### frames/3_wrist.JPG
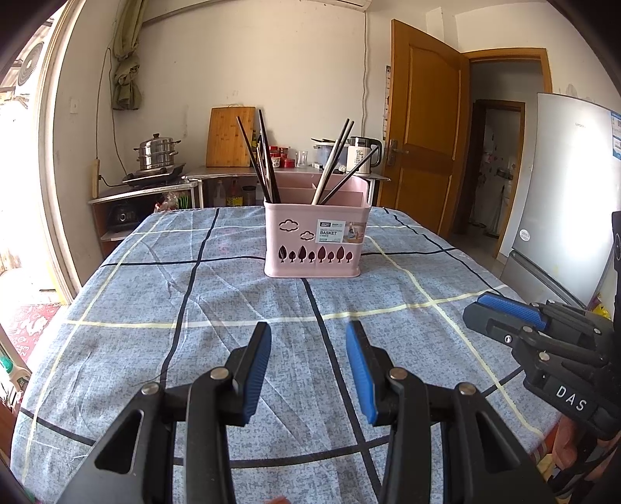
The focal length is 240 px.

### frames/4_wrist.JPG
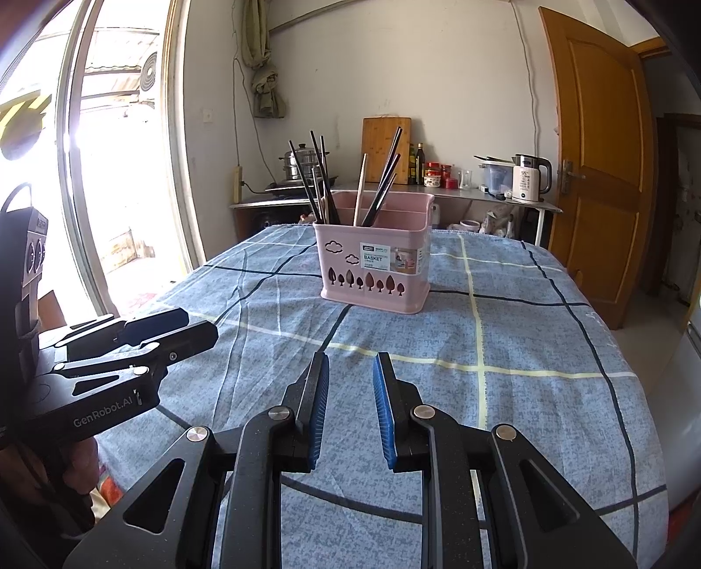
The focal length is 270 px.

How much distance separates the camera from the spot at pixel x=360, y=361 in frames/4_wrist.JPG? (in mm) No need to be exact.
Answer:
270 mm
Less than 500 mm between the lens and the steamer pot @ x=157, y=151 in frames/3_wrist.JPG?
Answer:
No
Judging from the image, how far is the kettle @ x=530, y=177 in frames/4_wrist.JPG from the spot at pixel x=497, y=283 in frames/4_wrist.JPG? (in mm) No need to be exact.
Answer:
985 mm
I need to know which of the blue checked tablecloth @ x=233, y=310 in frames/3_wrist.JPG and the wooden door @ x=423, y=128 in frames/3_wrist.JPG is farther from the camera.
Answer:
The wooden door
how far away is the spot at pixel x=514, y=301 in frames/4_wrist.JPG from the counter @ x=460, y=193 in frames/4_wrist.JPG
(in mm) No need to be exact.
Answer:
1087 mm
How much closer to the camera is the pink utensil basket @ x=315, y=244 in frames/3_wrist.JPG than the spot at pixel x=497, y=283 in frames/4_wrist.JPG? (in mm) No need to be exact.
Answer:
55 mm
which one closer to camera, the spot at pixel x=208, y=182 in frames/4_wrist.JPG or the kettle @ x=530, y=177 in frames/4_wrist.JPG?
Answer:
The kettle @ x=530, y=177 in frames/4_wrist.JPG
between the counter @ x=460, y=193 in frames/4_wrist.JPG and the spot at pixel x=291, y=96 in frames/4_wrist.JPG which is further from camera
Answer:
The spot at pixel x=291, y=96 in frames/4_wrist.JPG
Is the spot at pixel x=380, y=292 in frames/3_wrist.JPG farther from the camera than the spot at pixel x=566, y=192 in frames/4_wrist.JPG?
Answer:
No
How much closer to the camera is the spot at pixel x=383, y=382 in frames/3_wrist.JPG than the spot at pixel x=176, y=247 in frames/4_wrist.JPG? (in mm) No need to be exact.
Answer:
1301 mm
